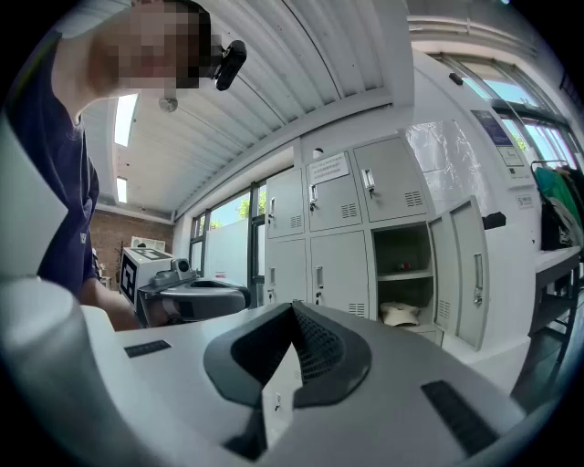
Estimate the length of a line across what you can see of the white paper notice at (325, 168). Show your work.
Real size ≈ 21.5 cm
Endpoints: (309, 174), (347, 162)
Size in pixels = sqrt((347 - 309)^2 + (174 - 162)^2) = 40 px
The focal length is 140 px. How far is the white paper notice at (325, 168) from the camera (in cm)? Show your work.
Distance = focal length * real size / size in pixels = 140 * 21.5 / 40 = 75.2 cm
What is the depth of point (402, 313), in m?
0.44
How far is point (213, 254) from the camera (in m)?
2.51
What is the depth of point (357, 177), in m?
0.61
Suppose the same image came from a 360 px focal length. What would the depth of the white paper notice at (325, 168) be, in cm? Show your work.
Distance = focal length * real size / size in pixels = 360 * 21.5 / 40 = 193.5 cm
